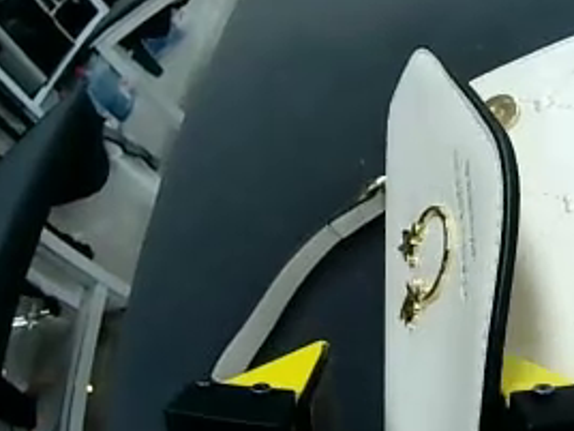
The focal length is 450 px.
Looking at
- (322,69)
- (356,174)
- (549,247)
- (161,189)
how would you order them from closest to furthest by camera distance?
1. (549,247)
2. (356,174)
3. (322,69)
4. (161,189)

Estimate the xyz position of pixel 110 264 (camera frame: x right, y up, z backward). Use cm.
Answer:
(-87.7, -24.3, -210.4)

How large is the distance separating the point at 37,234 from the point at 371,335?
803mm

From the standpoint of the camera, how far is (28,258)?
30.41 inches

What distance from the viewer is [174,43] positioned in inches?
134.18

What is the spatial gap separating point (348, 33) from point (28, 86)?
3052 millimetres

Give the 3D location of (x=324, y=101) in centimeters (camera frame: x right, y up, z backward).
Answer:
(2.6, 8.5, -33.2)

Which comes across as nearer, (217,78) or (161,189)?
(161,189)

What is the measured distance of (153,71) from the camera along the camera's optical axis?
1642 mm

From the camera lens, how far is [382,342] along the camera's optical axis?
0.201m

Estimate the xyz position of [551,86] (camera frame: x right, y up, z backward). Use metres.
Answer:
(0.103, 0.051, -0.152)

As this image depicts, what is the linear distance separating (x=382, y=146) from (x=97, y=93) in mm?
3198

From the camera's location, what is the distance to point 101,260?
218.2 cm

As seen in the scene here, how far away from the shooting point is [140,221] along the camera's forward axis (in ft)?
7.023

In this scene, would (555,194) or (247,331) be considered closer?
(555,194)

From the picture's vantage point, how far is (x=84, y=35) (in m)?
3.316

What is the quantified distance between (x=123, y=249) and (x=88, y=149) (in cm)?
122.9

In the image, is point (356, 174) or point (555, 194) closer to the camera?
point (555, 194)

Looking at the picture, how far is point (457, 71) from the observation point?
26.7cm

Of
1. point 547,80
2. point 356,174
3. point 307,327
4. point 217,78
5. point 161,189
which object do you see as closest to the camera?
point 547,80

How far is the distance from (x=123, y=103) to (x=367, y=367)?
3386mm

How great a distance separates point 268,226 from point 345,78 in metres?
0.131

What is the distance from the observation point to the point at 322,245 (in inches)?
9.72
